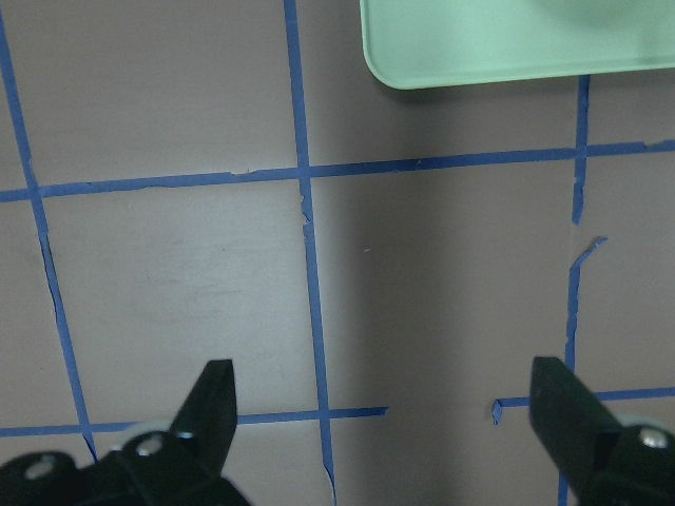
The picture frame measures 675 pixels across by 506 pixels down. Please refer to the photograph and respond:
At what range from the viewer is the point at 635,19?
398 mm

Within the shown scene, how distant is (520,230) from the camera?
44.4cm

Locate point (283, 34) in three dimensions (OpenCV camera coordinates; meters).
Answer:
(-0.051, -0.178, 0.404)

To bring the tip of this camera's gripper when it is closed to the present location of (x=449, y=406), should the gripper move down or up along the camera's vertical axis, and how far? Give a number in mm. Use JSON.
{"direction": "down", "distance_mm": 115}

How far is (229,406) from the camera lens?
13.7 centimetres

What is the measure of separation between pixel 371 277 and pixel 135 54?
277 millimetres

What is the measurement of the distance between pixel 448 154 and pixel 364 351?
199 mm

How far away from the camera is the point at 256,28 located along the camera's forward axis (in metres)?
0.403

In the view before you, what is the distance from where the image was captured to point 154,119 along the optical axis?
42.0cm

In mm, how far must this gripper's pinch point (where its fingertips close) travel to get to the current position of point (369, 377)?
332

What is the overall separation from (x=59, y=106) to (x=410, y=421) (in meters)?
0.431

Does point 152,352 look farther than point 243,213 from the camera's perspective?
Yes

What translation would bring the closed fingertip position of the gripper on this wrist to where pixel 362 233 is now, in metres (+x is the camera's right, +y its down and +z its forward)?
(0.003, -0.055, 0.285)

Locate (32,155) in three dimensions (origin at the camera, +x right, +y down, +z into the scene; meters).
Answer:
(-0.273, -0.083, 0.428)

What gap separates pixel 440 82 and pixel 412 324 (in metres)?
0.217

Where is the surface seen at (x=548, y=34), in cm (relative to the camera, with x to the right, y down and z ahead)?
(16.5, -17.7, 40.1)

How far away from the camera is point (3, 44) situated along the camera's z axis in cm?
40.6

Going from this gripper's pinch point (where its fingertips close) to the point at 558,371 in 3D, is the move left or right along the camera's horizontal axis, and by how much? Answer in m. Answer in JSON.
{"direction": "right", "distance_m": 0.045}

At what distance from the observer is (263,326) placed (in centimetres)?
46.6

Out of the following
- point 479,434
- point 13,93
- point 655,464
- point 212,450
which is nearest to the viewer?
point 655,464

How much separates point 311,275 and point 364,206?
0.080 meters

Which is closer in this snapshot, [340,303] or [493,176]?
[493,176]

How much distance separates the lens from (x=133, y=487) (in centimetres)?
8.8

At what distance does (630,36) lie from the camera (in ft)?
1.317

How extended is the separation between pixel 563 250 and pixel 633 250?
0.209 feet

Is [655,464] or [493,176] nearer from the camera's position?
[655,464]

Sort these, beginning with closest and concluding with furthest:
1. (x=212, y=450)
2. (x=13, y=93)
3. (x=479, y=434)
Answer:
(x=212, y=450) → (x=13, y=93) → (x=479, y=434)
